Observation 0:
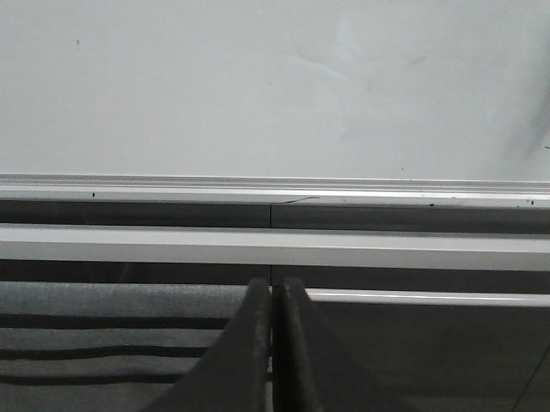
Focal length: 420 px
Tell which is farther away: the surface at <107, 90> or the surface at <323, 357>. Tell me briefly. My answer is the surface at <107, 90>.
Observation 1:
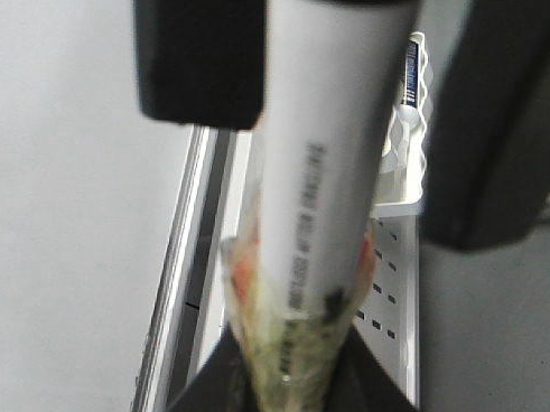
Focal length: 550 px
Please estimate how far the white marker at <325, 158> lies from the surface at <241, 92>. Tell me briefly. Looks like 3.2cm.
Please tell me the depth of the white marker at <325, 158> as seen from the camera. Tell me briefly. 5.9cm.
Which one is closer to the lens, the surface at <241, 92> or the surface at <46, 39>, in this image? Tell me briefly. Going with the surface at <241, 92>.
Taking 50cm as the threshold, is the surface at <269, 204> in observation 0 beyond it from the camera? No.
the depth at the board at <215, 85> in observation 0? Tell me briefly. That's 23.7cm.
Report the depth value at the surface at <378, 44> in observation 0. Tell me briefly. It's about 22.1cm away.
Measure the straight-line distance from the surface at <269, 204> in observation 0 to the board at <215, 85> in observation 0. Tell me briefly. Roughly 8.7cm in a straight line.
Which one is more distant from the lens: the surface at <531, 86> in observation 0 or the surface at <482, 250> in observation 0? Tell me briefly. The surface at <482, 250> in observation 0 sits farther back.
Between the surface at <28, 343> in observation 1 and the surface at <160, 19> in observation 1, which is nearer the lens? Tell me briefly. The surface at <160, 19> in observation 1, it seems.
